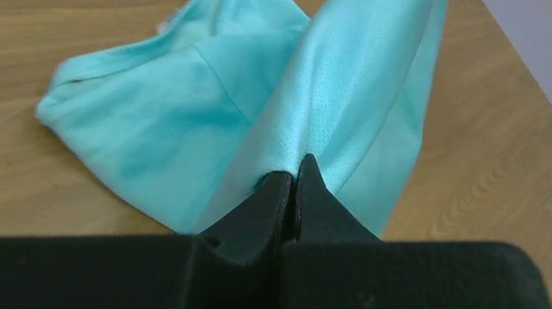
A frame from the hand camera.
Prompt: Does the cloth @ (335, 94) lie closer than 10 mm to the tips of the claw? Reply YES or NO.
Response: NO

